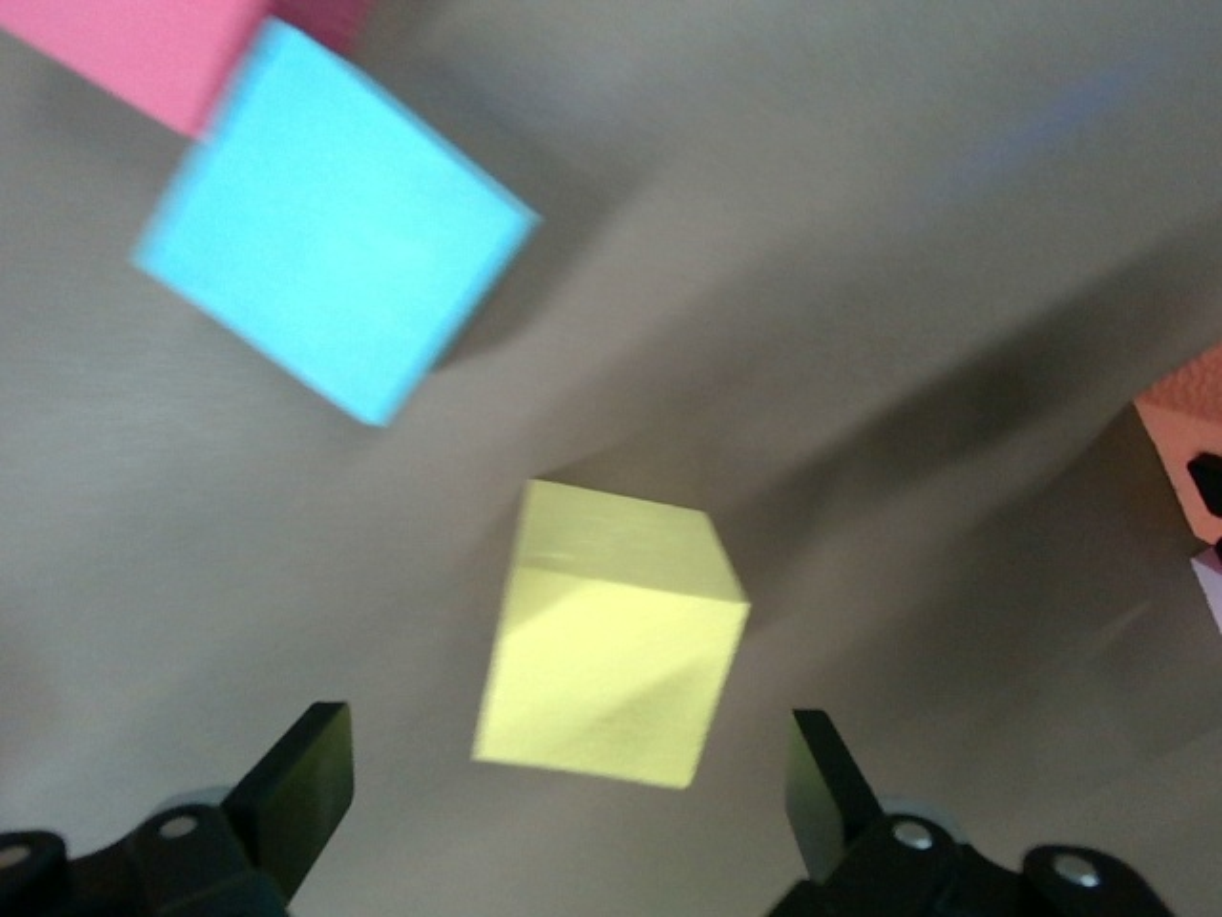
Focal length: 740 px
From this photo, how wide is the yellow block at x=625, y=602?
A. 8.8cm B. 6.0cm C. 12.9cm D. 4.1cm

B. 6.0cm

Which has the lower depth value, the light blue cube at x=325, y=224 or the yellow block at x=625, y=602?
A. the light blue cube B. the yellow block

A. the light blue cube

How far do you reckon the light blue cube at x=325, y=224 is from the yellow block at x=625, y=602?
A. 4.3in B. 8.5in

A. 4.3in

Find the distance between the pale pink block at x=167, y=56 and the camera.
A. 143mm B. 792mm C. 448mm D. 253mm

A. 143mm

